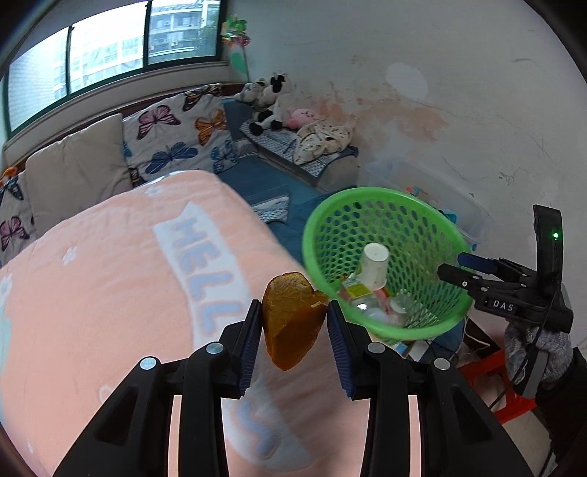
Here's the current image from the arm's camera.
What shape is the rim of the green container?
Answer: Round
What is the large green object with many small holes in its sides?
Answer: A plastic basket
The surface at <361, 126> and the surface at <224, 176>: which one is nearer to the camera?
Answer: The surface at <361, 126>.
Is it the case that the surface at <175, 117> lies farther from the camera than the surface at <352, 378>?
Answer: yes
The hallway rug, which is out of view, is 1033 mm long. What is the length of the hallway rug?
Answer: The hallway rug is 1033 mm long.
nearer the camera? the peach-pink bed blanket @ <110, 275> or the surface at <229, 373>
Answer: Closer: the surface at <229, 373>
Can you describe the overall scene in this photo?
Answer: A black gripper holds a crumpled orange-brown item above a bed with a peach-pink cover. A green basket with several items in it sits beside the bed, and another black gripper is at the right. Cushions with butterfly patterns, soft toys and a window are in the background.
